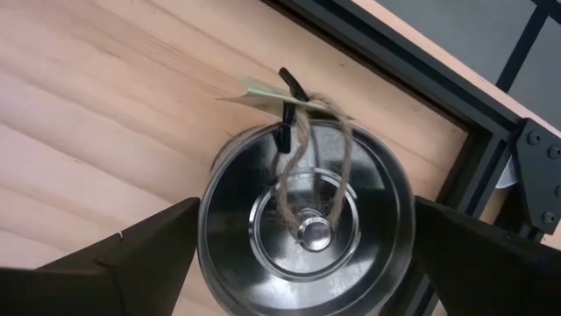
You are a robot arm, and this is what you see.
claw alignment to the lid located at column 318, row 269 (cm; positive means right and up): [0.4, -1.5]
